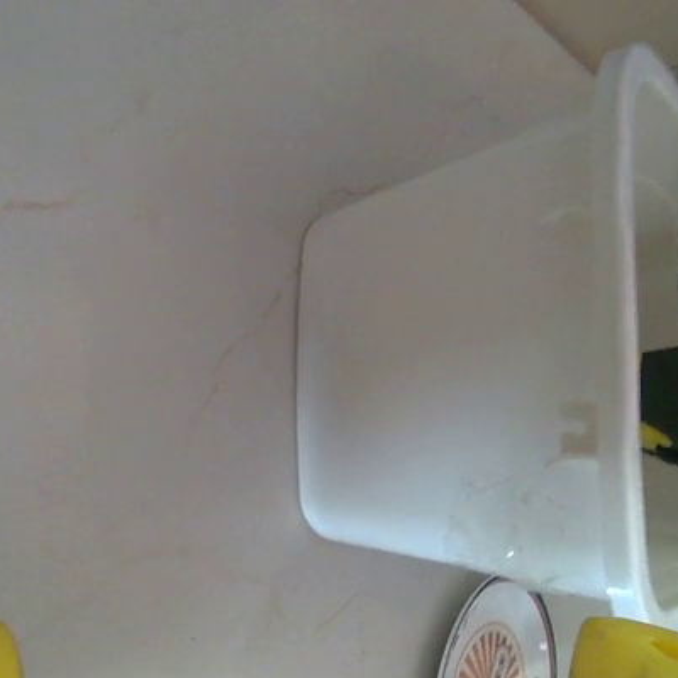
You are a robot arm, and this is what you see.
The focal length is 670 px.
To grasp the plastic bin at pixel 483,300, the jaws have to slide right.
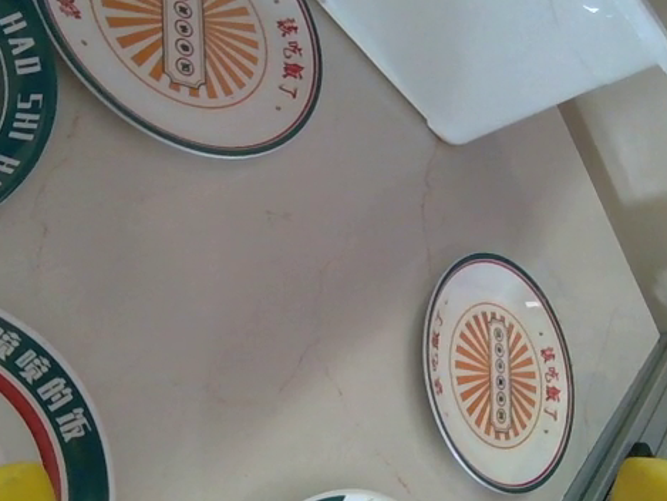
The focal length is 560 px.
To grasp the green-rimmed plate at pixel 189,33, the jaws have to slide left.
